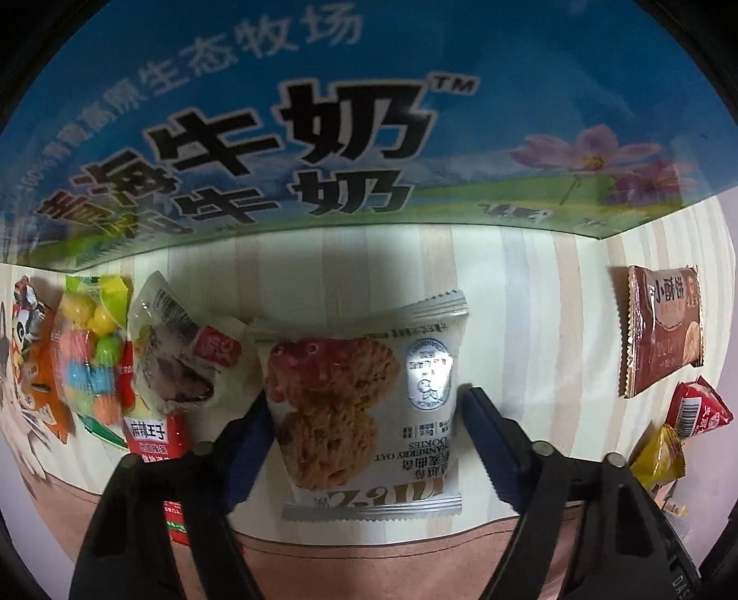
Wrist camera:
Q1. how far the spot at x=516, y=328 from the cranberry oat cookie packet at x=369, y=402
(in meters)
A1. 0.064 meters.

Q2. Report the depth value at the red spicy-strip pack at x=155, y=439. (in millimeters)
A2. 100 millimeters.

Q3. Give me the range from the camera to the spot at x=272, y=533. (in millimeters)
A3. 101 millimeters.

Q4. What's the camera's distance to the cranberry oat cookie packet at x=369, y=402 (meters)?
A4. 0.093 meters.

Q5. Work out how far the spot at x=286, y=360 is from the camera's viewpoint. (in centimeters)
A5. 9.1 centimeters.

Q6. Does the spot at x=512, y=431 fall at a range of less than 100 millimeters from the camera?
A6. Yes.

